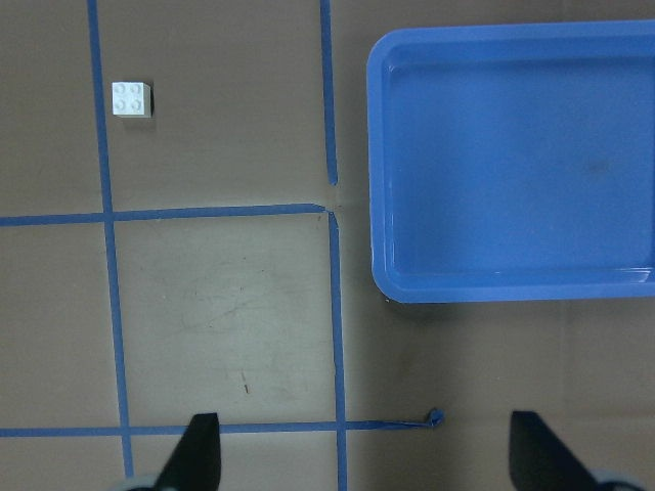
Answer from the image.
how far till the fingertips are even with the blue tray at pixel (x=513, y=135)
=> The blue tray at pixel (x=513, y=135) is 13.6 in ahead.
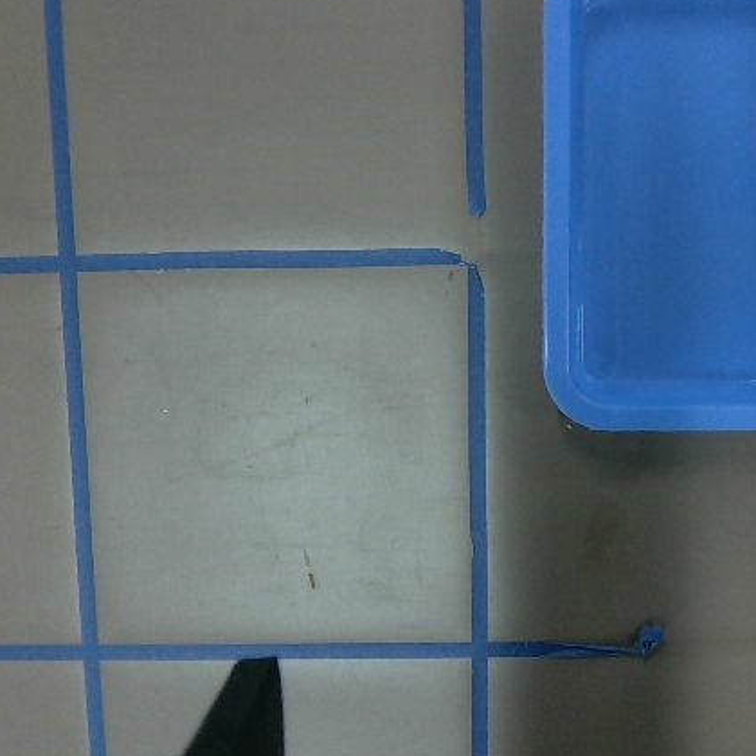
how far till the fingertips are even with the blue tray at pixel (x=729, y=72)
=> The blue tray at pixel (x=729, y=72) is 13.3 in ahead.
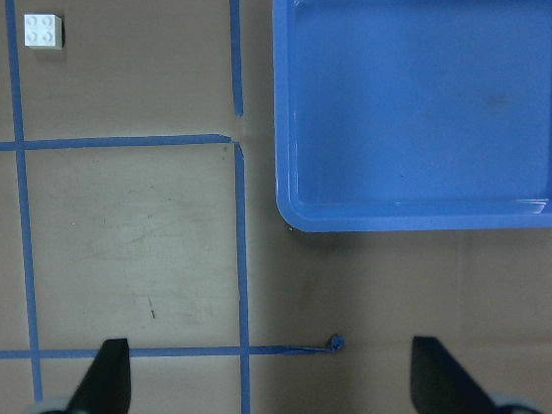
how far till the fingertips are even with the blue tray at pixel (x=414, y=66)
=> The blue tray at pixel (x=414, y=66) is 13.5 in ahead.
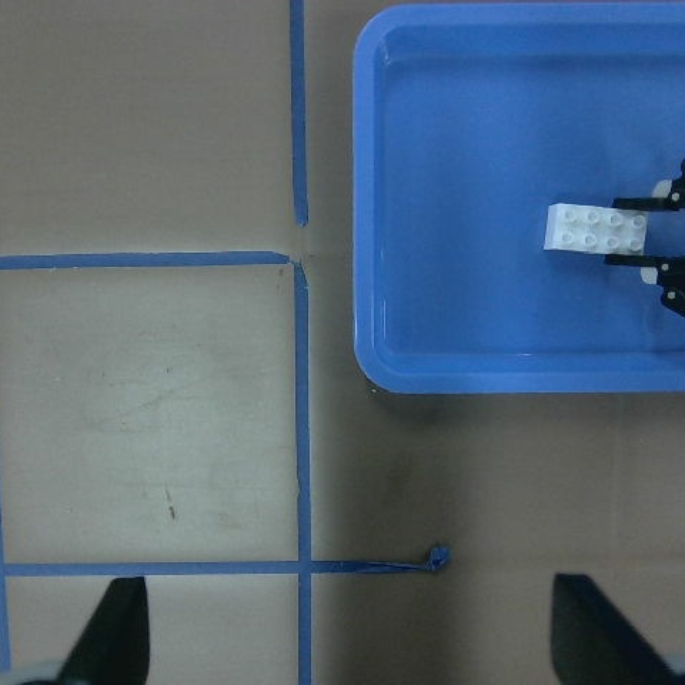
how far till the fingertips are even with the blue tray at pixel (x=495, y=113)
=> The blue tray at pixel (x=495, y=113) is 13.6 in ahead.
